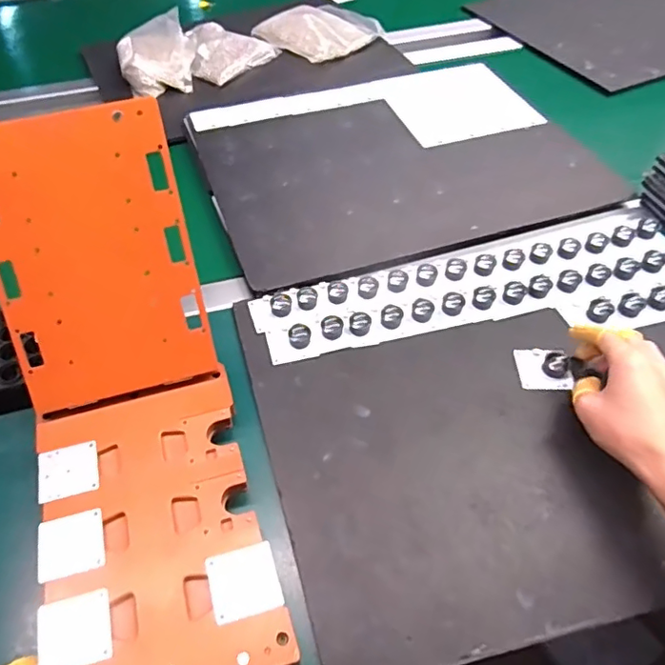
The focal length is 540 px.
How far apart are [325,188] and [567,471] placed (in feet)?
1.36

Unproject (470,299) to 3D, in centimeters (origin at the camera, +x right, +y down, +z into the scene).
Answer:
(14.1, -3.4, 58.8)

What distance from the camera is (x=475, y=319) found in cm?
57.9

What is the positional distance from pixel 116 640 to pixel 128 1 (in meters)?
1.32

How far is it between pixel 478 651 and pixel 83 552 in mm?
291

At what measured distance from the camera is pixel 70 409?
1.462ft

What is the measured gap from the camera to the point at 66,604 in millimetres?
362

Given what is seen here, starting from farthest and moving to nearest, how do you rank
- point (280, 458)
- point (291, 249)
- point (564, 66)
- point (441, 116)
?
point (564, 66) → point (441, 116) → point (291, 249) → point (280, 458)

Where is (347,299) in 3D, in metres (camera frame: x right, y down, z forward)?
(0.014, -0.035, 0.584)

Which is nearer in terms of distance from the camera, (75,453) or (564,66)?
(75,453)

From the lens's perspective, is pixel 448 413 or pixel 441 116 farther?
pixel 441 116

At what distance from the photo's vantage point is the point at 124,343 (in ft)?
1.47

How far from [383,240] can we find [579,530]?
344 millimetres

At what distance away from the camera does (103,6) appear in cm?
118.8

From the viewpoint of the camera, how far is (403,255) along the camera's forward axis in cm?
62.0

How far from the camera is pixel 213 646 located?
0.36m

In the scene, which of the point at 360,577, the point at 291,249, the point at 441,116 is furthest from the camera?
the point at 441,116

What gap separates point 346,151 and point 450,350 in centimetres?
32.9

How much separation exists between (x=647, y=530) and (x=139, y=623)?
1.294ft

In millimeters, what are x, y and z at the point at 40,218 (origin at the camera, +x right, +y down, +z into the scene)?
(-232, -91, 407)

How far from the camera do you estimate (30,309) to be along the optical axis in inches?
16.45

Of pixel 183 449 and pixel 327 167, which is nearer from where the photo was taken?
pixel 183 449

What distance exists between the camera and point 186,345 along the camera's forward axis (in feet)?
1.52
